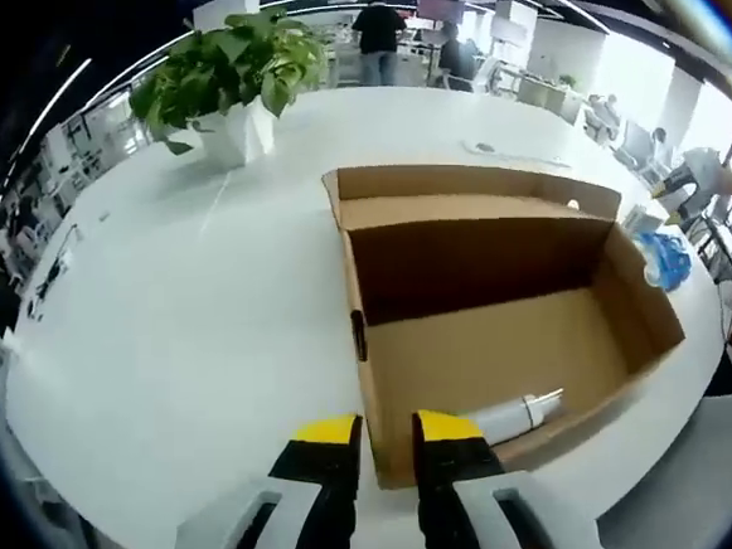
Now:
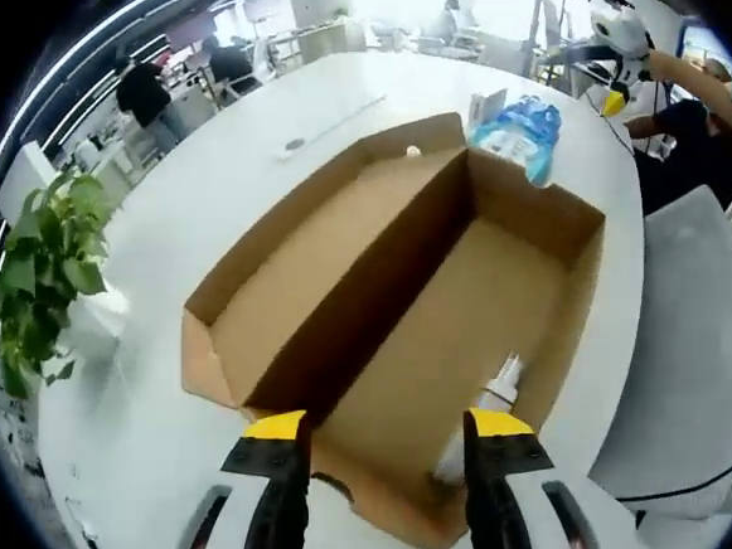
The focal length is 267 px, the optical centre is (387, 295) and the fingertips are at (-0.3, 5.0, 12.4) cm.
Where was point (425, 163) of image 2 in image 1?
[579, 213]
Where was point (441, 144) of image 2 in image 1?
[596, 211]
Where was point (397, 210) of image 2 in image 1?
[541, 215]
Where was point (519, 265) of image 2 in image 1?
[596, 340]
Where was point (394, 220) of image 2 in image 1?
[536, 219]
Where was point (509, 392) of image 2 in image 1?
[538, 417]
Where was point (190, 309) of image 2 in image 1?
[340, 174]
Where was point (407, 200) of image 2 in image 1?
[553, 215]
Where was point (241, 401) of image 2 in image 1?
[346, 228]
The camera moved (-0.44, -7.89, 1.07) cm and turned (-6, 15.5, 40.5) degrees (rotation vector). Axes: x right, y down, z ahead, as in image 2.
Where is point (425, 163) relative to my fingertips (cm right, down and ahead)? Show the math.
In image 1: (579, 213)
Lens distortion: too large to triangulate
Estimated depth ≈ 24.0 cm
Right of the camera ≈ 3.7 cm
Down from the camera ≈ -13.2 cm
Offset = (right, down, depth) − fingertips = (3.7, -13.2, 24.0) − (-0.3, 5.0, 12.4) = (4.0, -18.2, 11.6) cm
Would the fingertips close on that exact spot? no
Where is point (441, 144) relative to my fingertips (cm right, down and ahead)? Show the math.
In image 1: (596, 211)
Lens distortion: too large to triangulate
Estimated depth ≈ 24.4 cm
Right of the camera ≈ 5.7 cm
Down from the camera ≈ -16.0 cm
Offset = (right, down, depth) − fingertips = (5.7, -16.0, 24.4) − (-0.3, 5.0, 12.4) = (6.0, -21.0, 12.0) cm
Would the fingertips close on that exact spot? no
